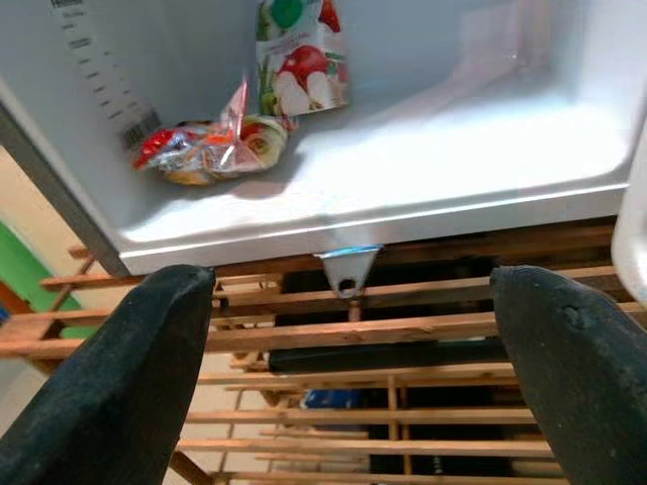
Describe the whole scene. A white compartment, which looks like the inside of a fridge or a bin, holds a carton with vegetable pictures and a crumpled, shiny, colourful wrapper. Below it is a slatted wooden rack with some dark items behind the slats. Two dark gripper fingers reach in from the bottom corners.
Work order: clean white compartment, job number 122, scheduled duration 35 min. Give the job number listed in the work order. The job number is 122.
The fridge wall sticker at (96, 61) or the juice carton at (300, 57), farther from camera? The juice carton
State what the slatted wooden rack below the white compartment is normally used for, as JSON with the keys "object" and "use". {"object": "slatted wooden rack", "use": "holding or storing things"}
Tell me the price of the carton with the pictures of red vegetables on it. Can't tell from the photo.
